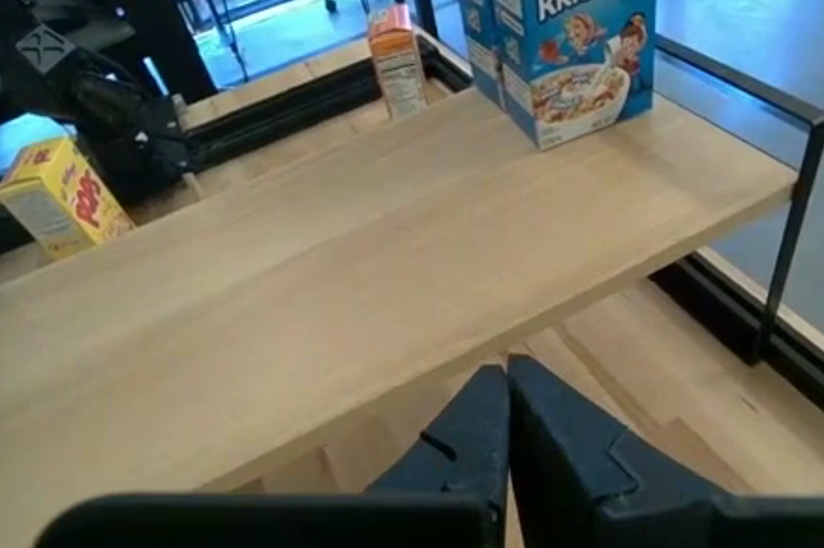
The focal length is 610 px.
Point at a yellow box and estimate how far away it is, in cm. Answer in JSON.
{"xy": [59, 201], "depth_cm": 50.9}
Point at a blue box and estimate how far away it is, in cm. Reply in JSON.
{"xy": [485, 64], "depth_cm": 37.5}
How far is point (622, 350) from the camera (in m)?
0.417
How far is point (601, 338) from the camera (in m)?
0.428
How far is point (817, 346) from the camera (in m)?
0.369
